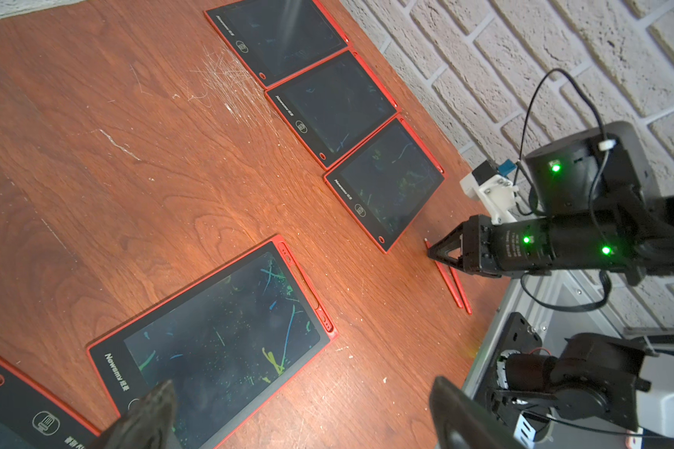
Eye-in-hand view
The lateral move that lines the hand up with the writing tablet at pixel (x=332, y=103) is 4.4 cm right.
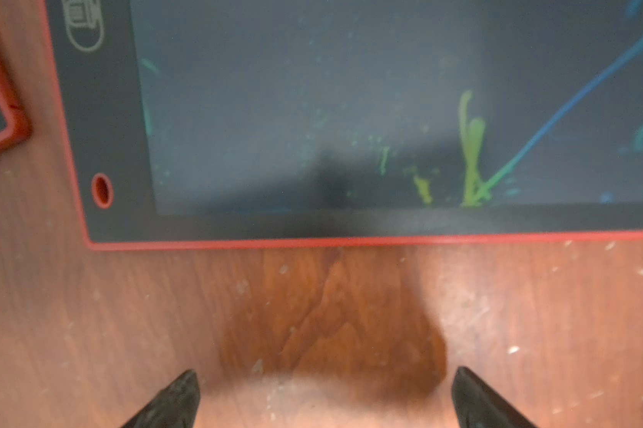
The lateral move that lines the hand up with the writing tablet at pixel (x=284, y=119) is 1.5 cm left.
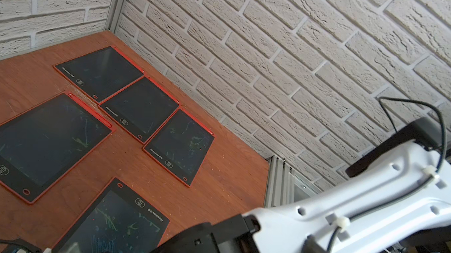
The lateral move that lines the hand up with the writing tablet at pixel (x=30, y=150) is 29.2 cm left.
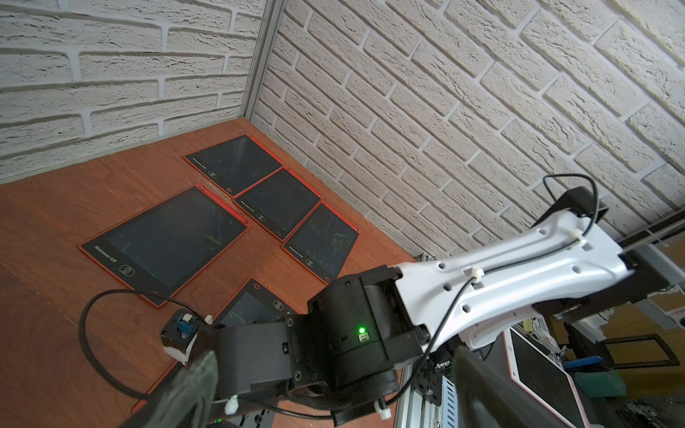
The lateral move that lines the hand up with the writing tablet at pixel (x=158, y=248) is 29.5 cm left.
